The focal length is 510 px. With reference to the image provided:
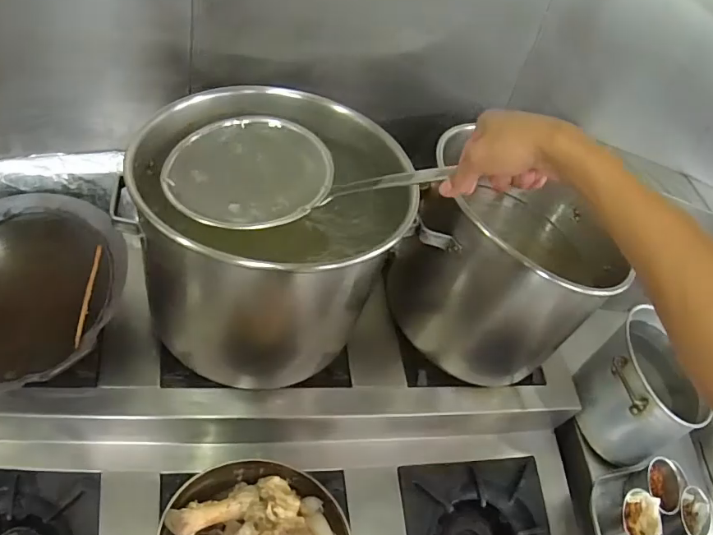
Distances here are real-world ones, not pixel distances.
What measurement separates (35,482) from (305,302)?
21.18 inches

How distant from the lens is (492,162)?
0.411 meters

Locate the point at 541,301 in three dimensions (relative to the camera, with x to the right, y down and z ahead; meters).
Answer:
(0.291, 0.042, 0.759)

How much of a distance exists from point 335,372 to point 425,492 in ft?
0.895

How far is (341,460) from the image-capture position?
88.8 centimetres

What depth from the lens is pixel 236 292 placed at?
0.637m

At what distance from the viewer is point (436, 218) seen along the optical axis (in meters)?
1.074

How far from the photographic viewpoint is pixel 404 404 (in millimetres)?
950

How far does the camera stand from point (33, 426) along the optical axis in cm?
71.8

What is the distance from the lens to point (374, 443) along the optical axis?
35.46 inches

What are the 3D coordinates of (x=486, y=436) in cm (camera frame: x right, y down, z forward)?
(26.0, 31.2, 91.7)

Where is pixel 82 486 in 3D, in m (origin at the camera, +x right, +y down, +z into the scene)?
(-0.420, 0.331, 0.642)

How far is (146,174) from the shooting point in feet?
2.106

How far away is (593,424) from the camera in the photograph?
90.4 cm
